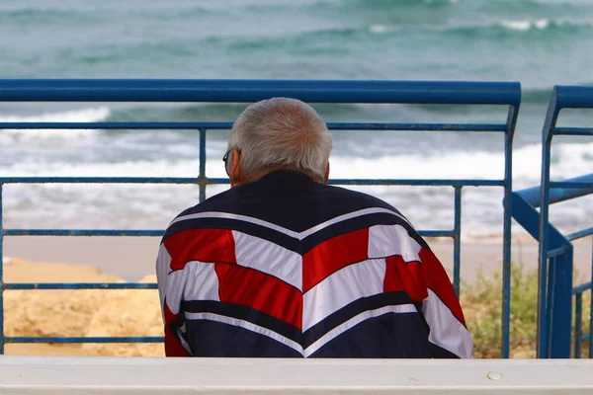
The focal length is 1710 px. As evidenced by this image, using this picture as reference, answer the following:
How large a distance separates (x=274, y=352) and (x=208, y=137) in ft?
80.6

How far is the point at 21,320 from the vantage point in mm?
10977

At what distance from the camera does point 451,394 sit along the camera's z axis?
162 cm

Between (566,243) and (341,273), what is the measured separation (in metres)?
1.88

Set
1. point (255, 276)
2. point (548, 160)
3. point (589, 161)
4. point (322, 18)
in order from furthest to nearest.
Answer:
point (322, 18) → point (589, 161) → point (548, 160) → point (255, 276)

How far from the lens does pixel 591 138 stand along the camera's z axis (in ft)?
93.3

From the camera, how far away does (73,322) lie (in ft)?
37.6

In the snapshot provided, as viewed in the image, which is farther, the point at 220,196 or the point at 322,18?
the point at 322,18

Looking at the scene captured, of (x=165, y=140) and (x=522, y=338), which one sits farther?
(x=165, y=140)

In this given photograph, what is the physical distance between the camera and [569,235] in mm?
4992

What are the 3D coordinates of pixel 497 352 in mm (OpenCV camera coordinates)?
(1208, 929, 10281)

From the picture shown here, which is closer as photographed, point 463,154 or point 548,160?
point 548,160

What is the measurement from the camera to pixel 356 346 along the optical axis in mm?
3049

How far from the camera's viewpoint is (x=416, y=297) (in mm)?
3299

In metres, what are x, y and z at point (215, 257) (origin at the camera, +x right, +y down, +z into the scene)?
(-0.16, 0.12, 3.29)

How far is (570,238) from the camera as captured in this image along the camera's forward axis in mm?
4957

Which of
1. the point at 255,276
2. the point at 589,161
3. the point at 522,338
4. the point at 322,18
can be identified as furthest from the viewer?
the point at 322,18

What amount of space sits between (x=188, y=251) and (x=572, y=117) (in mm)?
28000

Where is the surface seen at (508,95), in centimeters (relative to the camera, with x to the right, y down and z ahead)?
(59, -28, 473)

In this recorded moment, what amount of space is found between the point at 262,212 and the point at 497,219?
57.1 ft

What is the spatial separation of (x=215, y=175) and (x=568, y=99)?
1937cm

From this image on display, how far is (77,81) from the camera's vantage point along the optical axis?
4.82 meters

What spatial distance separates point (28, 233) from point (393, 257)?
196 centimetres
